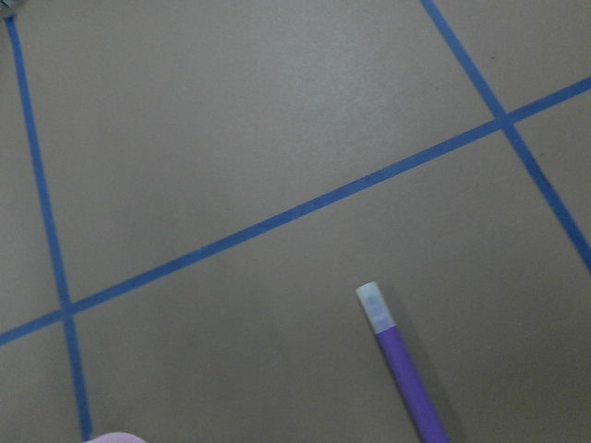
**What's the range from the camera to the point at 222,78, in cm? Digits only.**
40.5

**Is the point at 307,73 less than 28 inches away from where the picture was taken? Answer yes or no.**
yes

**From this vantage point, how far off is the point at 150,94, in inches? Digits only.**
16.3

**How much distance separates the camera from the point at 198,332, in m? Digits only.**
0.340

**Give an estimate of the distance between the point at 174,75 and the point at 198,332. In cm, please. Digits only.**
24.7

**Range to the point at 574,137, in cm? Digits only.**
33.4

